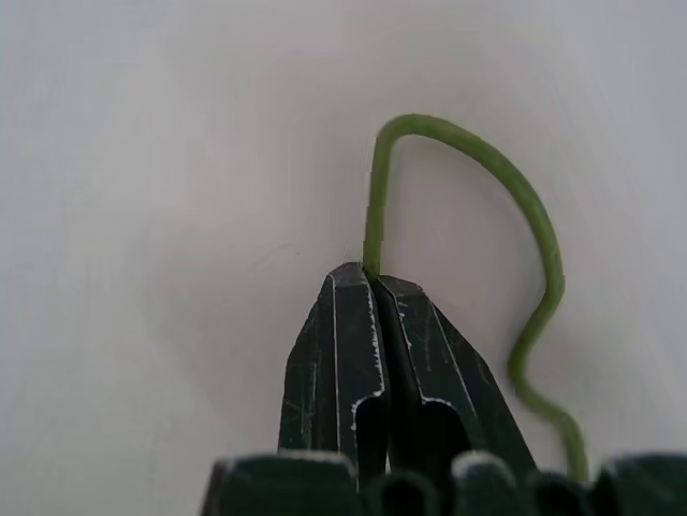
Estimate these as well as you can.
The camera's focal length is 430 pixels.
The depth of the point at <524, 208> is 96 mm.
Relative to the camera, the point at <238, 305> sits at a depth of 105 mm.
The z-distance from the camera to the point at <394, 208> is 98 mm.
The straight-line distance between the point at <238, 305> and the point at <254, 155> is 37 mm.
